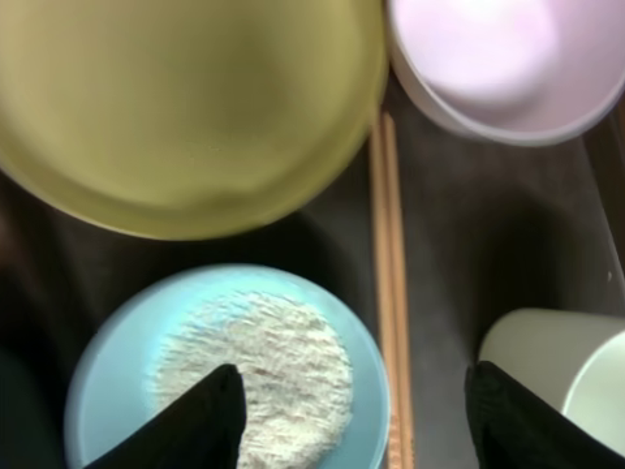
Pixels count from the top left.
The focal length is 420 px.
What's the as-the-crow-flies distance from the yellow plate at (167, 104) to the light blue bowl at (102, 379)?
Approximately 127 millimetres.

Checking: how far is the yellow plate at (167, 104) from my camera right now?
Depth: 209 millimetres.

Give me the range from the camera to the light blue bowl at (102, 379).
Depth: 184 millimetres.

What's the distance to the chopsticks at (389, 262) from the camera position?
Somewhere near 219 millimetres.

what's the real distance the spot at pixel (8, 446) to the spot at pixel (410, 170)
Roughly 233 millimetres in a straight line.

What's the distance between the spot at pixel (375, 168) and the chopsticks at (389, 262)?
I get 49 millimetres.

If I'm looking through this camera, how far away is the spot at pixel (172, 387)?
202 millimetres or so.

distance camera the spot at pixel (8, 446)
Somewhere near 206 millimetres.

